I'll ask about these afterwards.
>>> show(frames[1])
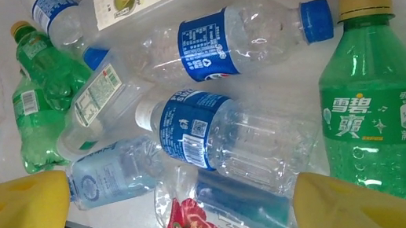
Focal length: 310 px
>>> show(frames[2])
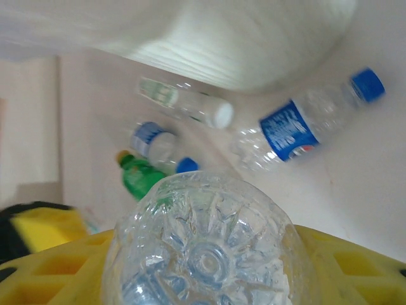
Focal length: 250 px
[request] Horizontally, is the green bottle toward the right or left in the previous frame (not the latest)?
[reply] right
